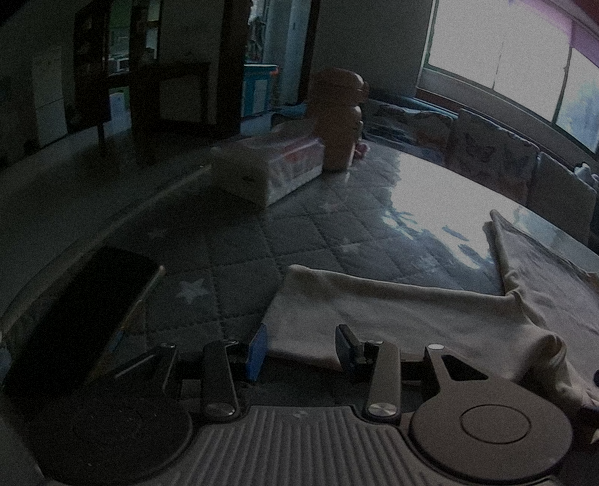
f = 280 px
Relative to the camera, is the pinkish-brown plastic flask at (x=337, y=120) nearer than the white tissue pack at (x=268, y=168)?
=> no
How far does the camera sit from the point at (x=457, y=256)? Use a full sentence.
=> The point at (x=457, y=256) is at a depth of 28.9 cm.
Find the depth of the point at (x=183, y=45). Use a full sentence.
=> The picture puts the point at (x=183, y=45) at a depth of 185.4 cm.
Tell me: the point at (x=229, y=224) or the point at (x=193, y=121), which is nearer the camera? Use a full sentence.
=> Measured from the camera, the closer of the point at (x=229, y=224) and the point at (x=193, y=121) is the point at (x=229, y=224).
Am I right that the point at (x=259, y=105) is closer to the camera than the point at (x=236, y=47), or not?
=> no
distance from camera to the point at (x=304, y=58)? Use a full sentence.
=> The depth of the point at (x=304, y=58) is 167.9 cm.
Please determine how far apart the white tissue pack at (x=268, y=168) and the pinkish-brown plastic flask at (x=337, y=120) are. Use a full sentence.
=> The estimated distance from the pinkish-brown plastic flask at (x=337, y=120) to the white tissue pack at (x=268, y=168) is 15.7 cm.
